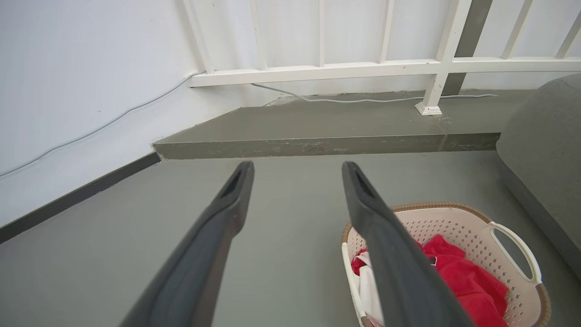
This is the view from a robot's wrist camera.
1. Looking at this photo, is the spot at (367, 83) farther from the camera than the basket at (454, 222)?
Yes.
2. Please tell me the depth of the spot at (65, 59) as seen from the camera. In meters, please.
0.547 m.
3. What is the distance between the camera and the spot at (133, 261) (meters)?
0.550 m.
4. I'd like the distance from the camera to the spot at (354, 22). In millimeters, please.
853 mm.
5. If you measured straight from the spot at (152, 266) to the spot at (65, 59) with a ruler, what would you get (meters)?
0.580 m.
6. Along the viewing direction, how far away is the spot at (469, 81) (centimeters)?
91.1 cm.
